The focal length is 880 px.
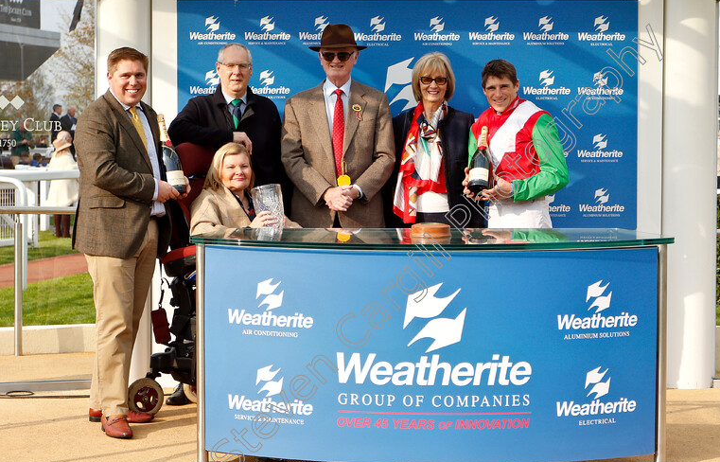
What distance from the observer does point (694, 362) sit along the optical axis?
21.0 feet

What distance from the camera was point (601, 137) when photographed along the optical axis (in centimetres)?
642

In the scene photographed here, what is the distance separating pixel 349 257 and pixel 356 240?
13 cm

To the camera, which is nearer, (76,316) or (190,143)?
(190,143)

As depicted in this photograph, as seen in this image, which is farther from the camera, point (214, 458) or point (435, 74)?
point (435, 74)

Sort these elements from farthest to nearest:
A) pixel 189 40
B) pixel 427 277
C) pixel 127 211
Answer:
pixel 189 40
pixel 127 211
pixel 427 277

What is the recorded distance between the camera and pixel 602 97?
21.0ft

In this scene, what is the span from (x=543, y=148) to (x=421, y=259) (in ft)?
5.63

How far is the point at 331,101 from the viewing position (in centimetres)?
575

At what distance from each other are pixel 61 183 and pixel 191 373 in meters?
2.24

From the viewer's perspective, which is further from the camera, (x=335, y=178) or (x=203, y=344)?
(x=335, y=178)

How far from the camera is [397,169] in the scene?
583cm

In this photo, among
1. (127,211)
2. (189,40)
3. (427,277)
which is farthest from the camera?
(189,40)

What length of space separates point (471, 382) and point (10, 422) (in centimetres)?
302

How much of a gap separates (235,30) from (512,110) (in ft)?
6.97

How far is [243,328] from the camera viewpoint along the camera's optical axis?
13.6 ft

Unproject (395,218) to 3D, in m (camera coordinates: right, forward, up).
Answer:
(0.24, 5.90, 0.09)

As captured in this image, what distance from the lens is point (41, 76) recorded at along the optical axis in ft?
21.1

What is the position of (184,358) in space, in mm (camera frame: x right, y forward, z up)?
(-1040, 5204, -752)

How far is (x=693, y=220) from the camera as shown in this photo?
6373mm

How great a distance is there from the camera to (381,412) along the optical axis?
160 inches

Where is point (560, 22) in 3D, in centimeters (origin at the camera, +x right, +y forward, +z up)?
(144, 638, 150)

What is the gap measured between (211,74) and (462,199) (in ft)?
6.91
